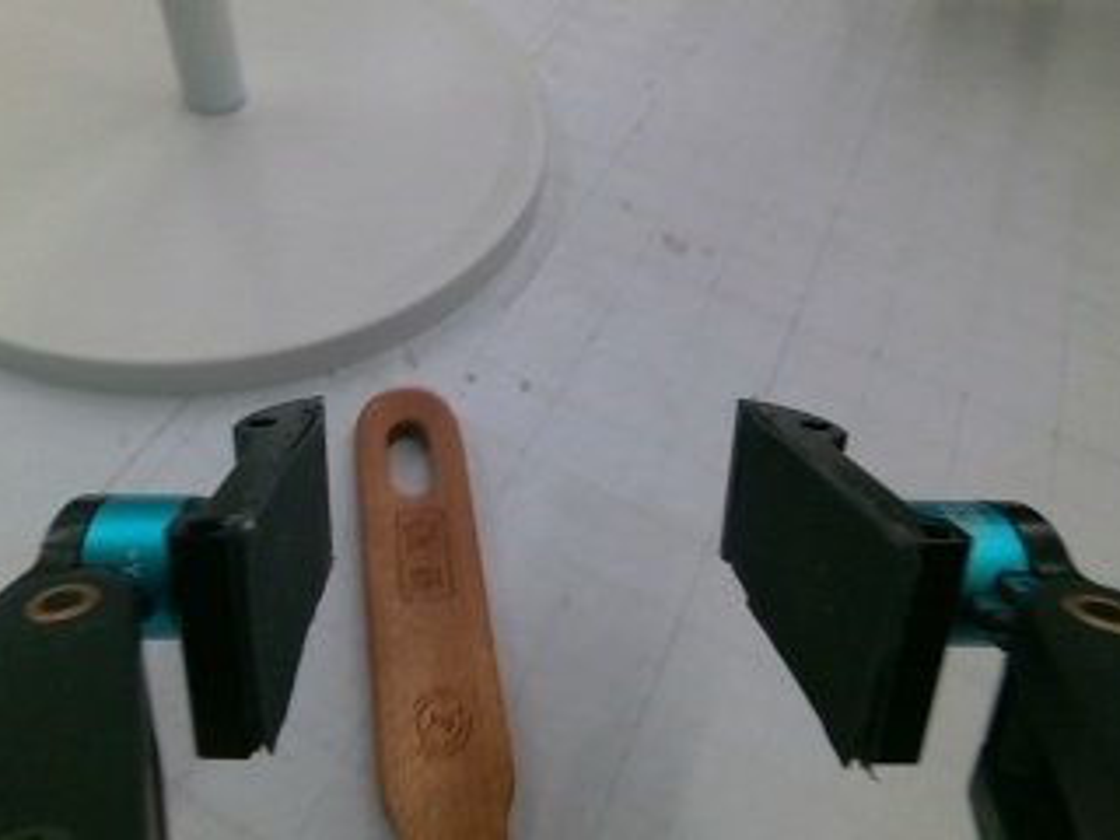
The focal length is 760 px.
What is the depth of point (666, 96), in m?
0.27
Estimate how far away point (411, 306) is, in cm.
19.5
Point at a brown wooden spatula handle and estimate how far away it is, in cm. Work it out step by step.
Pixel: (435, 680)
Endpoints: (369, 621), (484, 609)
Size in the image = √((484 - 369)² + (621 - 609)²) = 116 px
Actual size ≈ 2.3 cm
Distance = focal length · actual size / size in the image = 760 · 2.3 / 116 = 15.1 cm
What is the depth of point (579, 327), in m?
0.21
